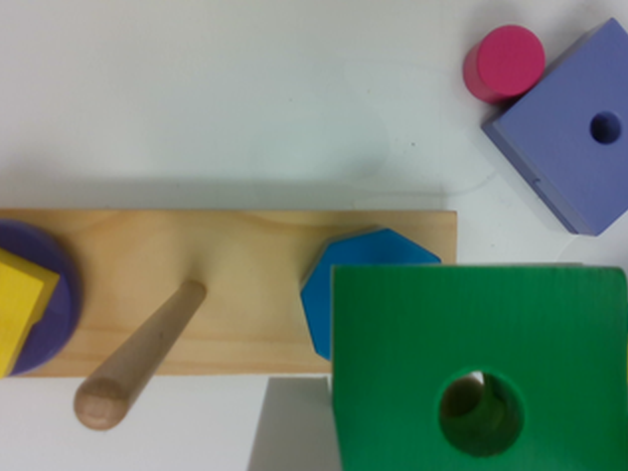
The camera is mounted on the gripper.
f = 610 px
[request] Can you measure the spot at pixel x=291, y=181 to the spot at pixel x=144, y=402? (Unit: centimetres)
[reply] Straight line: 14.3 cm.
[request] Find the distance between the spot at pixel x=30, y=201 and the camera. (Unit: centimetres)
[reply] About 32.1 cm.
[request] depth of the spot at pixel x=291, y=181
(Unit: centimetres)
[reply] 32.6 cm, roughly.
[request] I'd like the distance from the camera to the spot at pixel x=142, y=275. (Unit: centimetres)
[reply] 31.0 cm, roughly.
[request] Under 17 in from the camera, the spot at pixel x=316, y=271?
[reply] yes
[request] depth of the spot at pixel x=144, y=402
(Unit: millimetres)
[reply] Maybe 331 mm.
